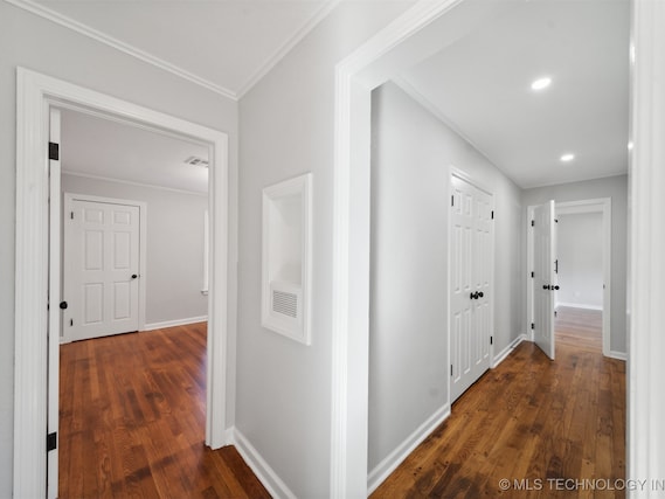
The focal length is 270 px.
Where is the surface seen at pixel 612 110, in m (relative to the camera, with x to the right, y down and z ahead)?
(2.22, -1.10, 2.07)

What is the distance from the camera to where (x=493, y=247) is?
3.18 metres

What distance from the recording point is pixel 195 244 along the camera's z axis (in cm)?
538

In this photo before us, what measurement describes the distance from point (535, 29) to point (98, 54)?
7.64ft

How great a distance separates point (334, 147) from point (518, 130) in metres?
2.23

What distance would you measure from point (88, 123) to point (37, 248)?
1.87 metres

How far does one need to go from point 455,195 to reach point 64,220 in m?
5.28

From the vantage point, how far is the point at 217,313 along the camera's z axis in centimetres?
192

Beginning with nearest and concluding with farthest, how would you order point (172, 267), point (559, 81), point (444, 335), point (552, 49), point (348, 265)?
1. point (348, 265)
2. point (552, 49)
3. point (559, 81)
4. point (444, 335)
5. point (172, 267)

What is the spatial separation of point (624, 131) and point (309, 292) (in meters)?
3.29

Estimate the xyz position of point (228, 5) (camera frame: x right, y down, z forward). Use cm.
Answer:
(-49, -116, 129)

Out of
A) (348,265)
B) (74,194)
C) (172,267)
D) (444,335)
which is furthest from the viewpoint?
(172,267)

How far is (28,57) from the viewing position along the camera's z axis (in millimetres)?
1334

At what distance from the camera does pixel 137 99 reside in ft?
5.41

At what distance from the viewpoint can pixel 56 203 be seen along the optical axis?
1.51 m

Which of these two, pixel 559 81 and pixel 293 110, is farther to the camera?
pixel 559 81

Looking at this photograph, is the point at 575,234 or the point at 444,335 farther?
the point at 575,234

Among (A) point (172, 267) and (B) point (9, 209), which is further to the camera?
(A) point (172, 267)

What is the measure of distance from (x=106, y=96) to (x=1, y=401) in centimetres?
159

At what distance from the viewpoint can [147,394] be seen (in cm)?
261

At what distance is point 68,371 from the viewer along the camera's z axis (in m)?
3.10

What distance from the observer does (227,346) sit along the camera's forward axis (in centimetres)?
197

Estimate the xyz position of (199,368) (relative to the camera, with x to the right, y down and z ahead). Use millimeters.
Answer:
(-1560, 1410, 3213)
